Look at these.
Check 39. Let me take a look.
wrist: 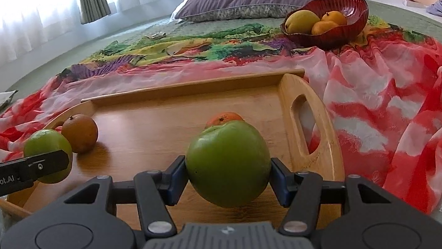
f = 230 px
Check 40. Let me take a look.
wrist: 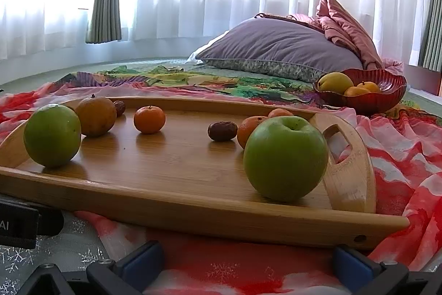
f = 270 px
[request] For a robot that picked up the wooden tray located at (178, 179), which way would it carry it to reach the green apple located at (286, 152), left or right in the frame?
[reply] right
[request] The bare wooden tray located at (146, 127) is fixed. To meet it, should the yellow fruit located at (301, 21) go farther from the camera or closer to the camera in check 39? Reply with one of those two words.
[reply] closer
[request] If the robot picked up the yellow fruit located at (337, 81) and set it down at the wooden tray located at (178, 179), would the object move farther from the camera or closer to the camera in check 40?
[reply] closer
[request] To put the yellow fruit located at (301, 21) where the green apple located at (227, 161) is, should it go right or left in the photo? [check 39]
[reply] left
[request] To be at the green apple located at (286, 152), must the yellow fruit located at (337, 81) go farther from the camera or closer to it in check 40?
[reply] closer
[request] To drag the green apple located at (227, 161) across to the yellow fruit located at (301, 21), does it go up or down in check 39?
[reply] up
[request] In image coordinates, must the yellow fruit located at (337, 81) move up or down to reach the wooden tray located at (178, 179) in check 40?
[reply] down
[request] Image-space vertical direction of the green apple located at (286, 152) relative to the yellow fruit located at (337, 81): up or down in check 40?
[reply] down
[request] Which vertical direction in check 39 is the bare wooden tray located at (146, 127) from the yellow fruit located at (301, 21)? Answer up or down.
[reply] down
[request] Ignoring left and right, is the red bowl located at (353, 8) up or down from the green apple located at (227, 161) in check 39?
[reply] up
